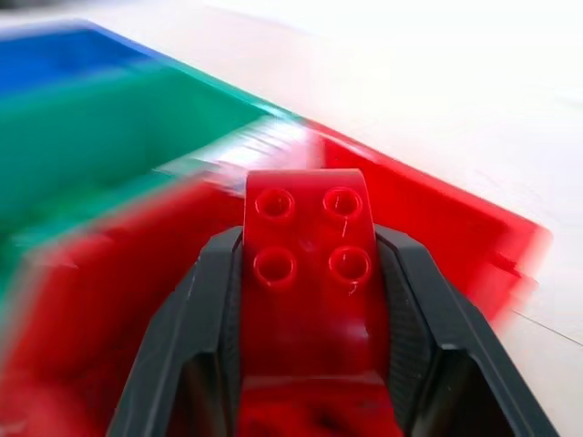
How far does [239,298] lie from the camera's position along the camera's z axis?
73 mm

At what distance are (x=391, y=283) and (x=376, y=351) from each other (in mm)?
14

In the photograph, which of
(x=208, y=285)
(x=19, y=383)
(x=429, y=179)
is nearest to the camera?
(x=208, y=285)

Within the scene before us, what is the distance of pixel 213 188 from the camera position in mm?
143

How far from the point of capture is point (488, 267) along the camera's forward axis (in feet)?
0.419

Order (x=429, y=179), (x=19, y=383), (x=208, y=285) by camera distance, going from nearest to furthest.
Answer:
(x=208, y=285)
(x=19, y=383)
(x=429, y=179)

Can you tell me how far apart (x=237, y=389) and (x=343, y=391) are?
0.022 metres

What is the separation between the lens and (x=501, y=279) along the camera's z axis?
0.398 ft

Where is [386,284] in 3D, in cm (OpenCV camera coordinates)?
(2.1, 1.4, 7.5)

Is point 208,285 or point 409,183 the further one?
point 409,183

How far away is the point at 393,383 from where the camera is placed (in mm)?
70

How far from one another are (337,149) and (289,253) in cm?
10.6

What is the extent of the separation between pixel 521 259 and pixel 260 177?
102 mm

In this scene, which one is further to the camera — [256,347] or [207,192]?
[207,192]

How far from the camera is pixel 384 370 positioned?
0.072 m

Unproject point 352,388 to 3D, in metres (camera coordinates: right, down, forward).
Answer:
(0.013, 0.035, 0.073)

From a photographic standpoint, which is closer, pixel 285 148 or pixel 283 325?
pixel 283 325

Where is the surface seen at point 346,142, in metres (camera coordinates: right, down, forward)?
(0.028, -0.035, 0.169)

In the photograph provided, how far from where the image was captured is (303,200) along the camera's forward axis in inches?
3.36

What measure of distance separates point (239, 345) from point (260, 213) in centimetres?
2.9

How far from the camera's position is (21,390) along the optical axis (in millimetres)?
118

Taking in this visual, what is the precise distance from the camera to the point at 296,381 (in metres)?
0.072
